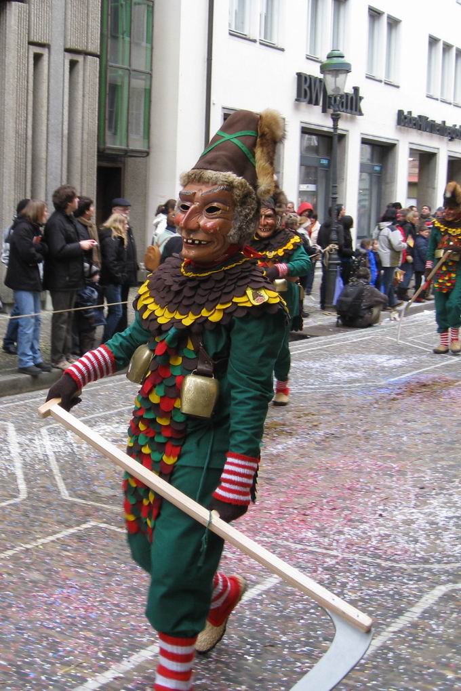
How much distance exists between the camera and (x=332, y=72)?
54.0ft

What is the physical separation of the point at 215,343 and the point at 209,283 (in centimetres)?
22

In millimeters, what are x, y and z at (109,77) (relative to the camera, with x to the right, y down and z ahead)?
(-2077, -4602, 17062)

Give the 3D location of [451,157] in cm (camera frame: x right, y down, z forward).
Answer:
(726, -617, 3259)

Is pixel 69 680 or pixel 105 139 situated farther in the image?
pixel 105 139

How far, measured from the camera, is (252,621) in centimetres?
428

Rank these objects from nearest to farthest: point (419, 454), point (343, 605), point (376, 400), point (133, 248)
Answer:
1. point (343, 605)
2. point (419, 454)
3. point (376, 400)
4. point (133, 248)

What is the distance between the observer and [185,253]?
3521mm

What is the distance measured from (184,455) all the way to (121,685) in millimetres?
968

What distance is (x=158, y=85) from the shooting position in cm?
1841

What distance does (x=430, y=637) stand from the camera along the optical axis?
4168mm

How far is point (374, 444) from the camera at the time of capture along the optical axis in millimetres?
7531

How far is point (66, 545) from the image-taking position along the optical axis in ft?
16.8

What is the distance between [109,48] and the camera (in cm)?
1691

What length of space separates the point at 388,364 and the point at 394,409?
9.05ft

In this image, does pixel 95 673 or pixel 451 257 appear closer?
pixel 95 673

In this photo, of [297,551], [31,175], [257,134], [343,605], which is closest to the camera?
[343,605]

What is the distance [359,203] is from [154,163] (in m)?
9.12

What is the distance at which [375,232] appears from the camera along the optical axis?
17875 millimetres

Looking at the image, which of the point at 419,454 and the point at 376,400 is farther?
the point at 376,400

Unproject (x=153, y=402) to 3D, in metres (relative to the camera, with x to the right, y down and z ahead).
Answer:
(-0.27, 0.20, 3.46)

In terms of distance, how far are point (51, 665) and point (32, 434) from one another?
3.89 metres

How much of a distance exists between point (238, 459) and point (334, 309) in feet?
45.5
